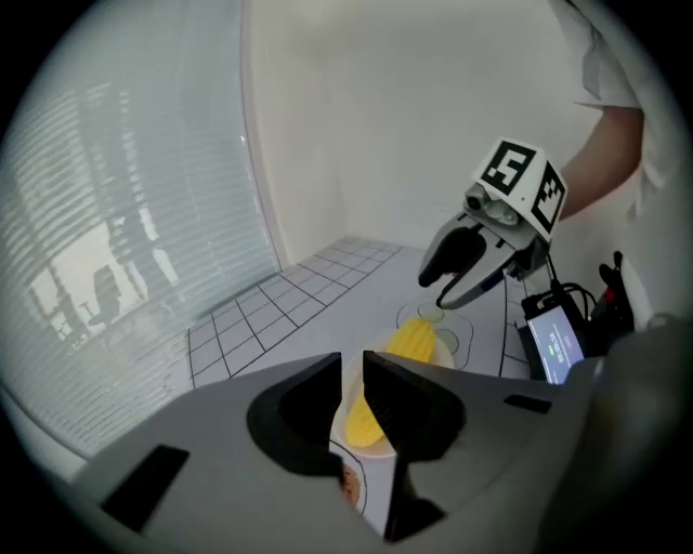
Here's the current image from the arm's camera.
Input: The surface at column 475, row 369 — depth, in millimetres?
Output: 162 mm
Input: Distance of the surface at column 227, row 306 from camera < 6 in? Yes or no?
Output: No
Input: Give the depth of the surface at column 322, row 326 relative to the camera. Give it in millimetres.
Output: 265 mm
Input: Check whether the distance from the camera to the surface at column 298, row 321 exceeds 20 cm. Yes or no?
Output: Yes
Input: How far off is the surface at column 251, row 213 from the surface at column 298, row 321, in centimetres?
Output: 29.8 cm
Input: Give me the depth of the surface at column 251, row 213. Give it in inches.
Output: 14.3 in
